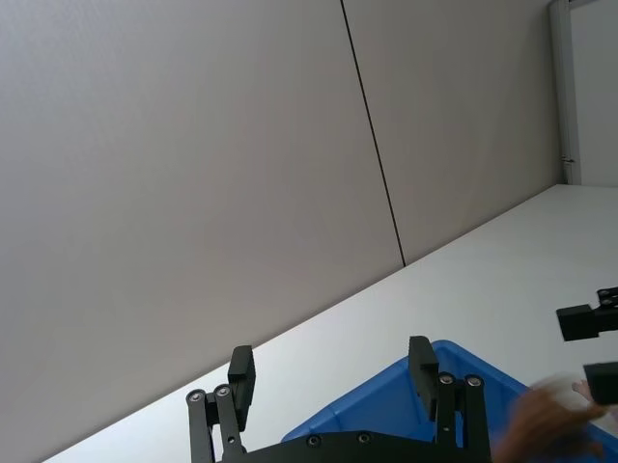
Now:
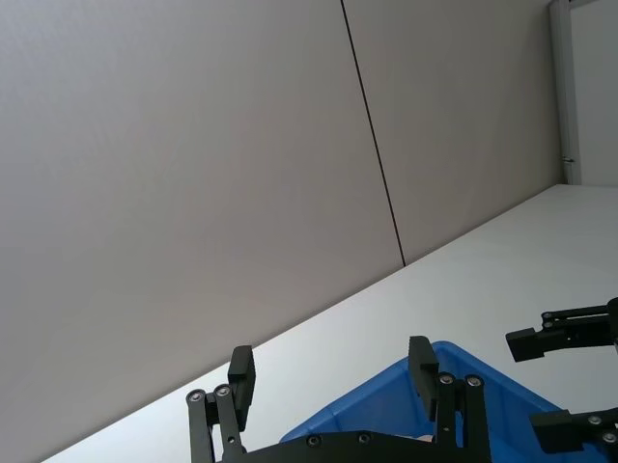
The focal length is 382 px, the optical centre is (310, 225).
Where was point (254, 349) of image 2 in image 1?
[254, 349]
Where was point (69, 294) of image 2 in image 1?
[68, 294]
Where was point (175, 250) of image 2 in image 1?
[175, 250]
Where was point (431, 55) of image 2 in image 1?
[430, 55]
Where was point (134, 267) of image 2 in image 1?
[134, 267]
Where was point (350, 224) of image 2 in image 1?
[350, 224]
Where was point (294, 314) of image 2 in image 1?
[295, 315]
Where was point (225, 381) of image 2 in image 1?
[225, 381]
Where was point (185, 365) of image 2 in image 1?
[185, 365]
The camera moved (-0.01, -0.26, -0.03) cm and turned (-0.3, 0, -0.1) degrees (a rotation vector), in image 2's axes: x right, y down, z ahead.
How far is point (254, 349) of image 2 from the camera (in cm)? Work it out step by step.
Same point in image 1: (254, 349)
Lens distortion: small
Corrected for the turn = (254, 349) rotated by (0.3, 0, 0.1) degrees = (254, 347)
Shift in y = 347 - 349 = -2 px, too small to triangulate
Depth ~ 53.4 cm
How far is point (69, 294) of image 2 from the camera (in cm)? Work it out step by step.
Same point in image 1: (68, 294)
Lens distortion: small
Corrected for the turn = (68, 294) rotated by (0.3, 0, 0.1) degrees = (68, 292)
Shift in y = 292 - 294 = -2 px, too small to triangulate
Depth ~ 42.9 cm
